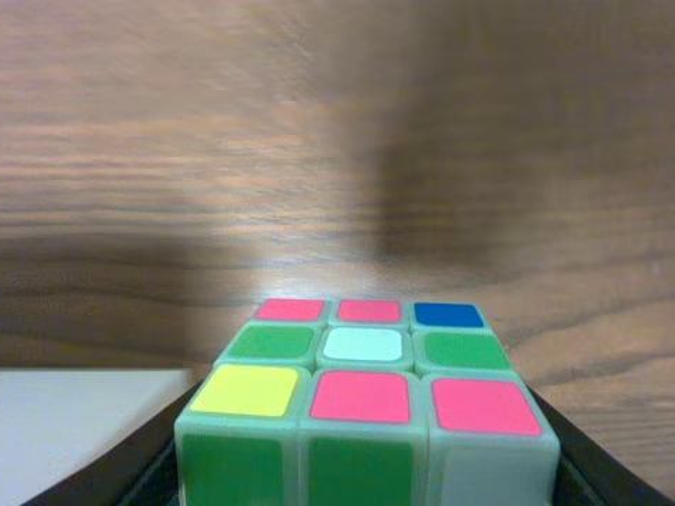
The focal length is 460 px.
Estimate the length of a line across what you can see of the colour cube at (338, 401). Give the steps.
Actual size ≈ 5.6 cm
Opposite edges: (190, 401), (533, 401)
Size in pixels = 533 - 190 = 343 px
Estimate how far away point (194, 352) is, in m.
0.209
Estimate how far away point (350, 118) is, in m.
0.194
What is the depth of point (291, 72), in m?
0.193
